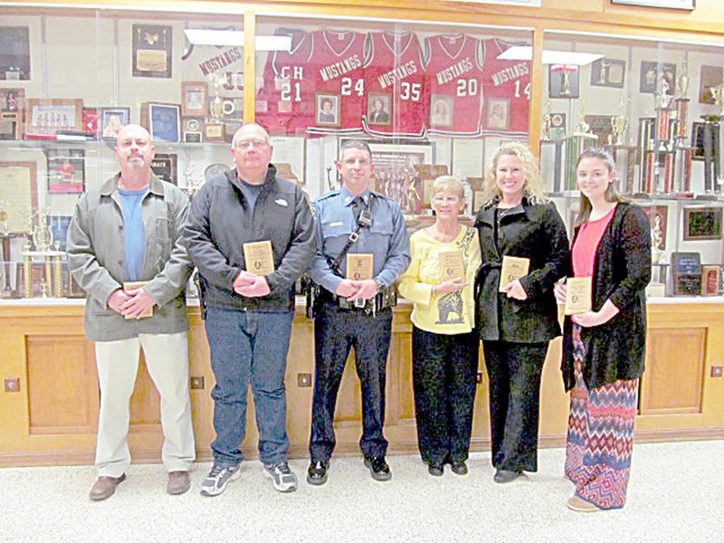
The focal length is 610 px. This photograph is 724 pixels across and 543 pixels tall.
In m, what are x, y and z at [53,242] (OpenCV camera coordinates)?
(-1.66, -0.15, 3.32)

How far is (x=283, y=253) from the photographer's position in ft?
9.05

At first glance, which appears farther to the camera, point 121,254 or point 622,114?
point 622,114

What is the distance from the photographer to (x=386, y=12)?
3.20 meters

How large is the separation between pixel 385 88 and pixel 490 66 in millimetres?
617

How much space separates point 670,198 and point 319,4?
2.32m

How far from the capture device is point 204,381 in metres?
3.14

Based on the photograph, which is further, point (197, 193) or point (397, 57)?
point (397, 57)

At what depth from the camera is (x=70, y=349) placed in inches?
120

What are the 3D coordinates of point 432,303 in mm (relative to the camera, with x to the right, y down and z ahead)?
(327, 150, 2871)

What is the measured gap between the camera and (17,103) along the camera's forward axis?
3.27 m

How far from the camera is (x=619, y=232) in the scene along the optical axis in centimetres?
253

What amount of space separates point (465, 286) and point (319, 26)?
1630 millimetres

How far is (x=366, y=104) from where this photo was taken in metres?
3.55

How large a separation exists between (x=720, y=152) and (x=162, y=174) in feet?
10.9

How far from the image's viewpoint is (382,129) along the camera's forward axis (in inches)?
139

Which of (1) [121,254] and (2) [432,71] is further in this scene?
(2) [432,71]

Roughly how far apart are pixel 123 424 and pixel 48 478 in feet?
1.62

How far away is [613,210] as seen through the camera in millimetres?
2590

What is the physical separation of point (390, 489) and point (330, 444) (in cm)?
35

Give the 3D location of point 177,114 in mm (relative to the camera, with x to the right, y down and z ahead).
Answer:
(-1016, -866, 3393)
